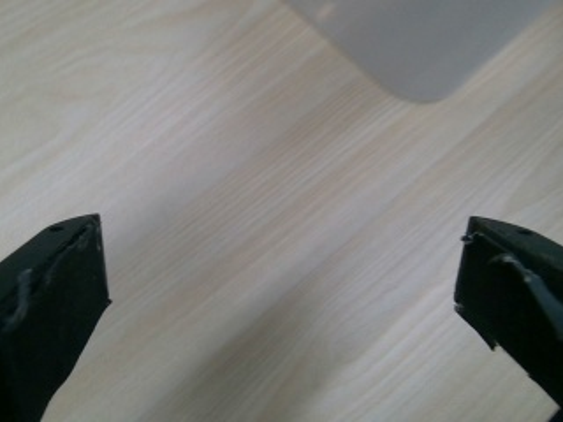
What depth does the camera see the box near (417,44) at? Reply in plain English.
Answer:
That's 21.0 centimetres.
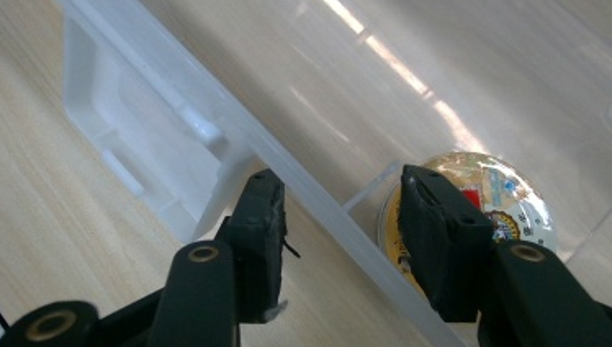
What depth does the camera see the spot at pixel (36,4) at? Reply in plain English.
Answer:
That's 19.1 centimetres.
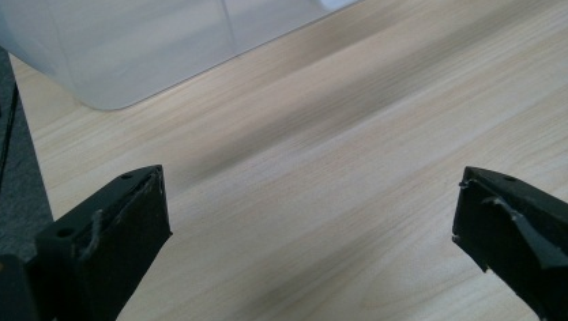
What depth does the camera see the spot at pixel (228,215) at? Reply in plain English.
Answer:
That's 14.2 centimetres.
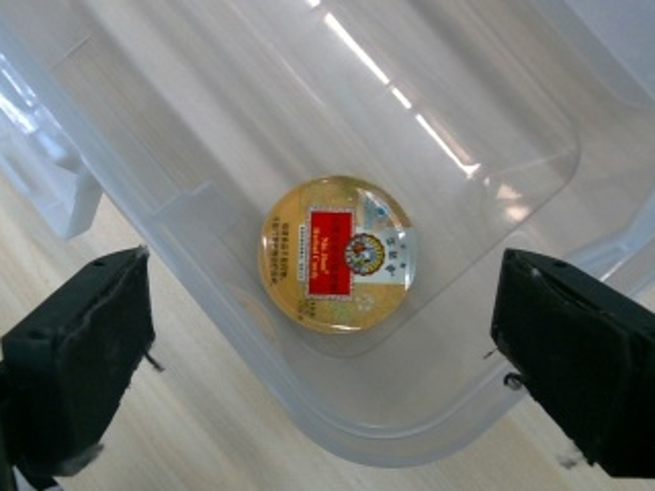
What depth does the camera see the round tin near (338,252) at? Reply in plain English.
Answer:
That's 19.7 centimetres.
